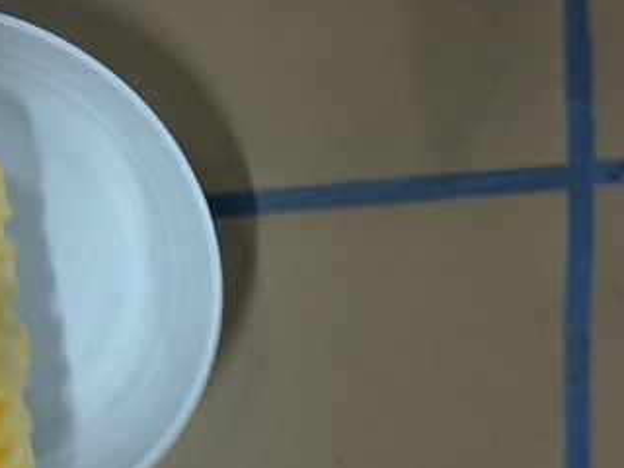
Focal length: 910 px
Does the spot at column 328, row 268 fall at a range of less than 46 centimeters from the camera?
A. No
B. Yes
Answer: B
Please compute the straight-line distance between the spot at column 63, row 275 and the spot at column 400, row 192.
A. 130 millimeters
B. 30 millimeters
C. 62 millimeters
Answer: A
